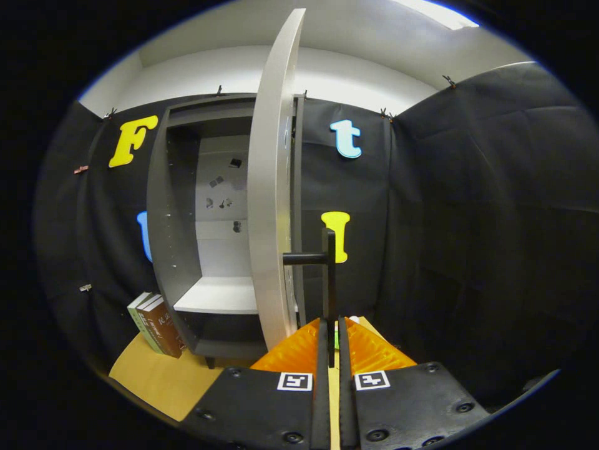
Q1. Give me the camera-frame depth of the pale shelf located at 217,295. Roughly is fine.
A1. 0.56 m

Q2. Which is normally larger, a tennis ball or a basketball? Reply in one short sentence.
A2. A basketball is larger than a tennis ball.

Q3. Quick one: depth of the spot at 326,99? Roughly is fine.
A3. 1.12 m

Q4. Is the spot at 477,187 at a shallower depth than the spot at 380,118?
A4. yes

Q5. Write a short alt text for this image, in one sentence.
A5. A fisheye view of a gripper at the handle of an open grey cabinet, with colourful letters on black fabric behind it.

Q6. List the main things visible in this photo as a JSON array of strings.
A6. ["cabinet", "open cabinet door", "door handle", "books", "colourful letters", "black curtain", "robot gripper", "ceiling light"]

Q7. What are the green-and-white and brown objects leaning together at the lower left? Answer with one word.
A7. Books

